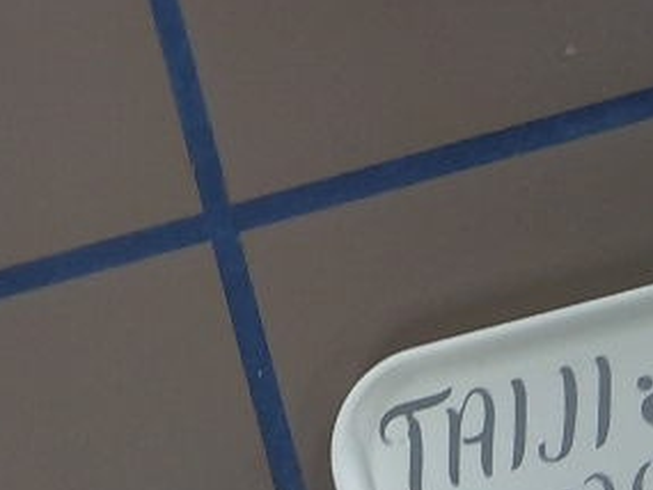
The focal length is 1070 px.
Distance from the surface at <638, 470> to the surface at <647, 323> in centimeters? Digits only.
4.8
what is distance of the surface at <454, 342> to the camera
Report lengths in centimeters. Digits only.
34.8
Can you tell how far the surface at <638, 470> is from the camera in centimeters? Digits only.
35.5
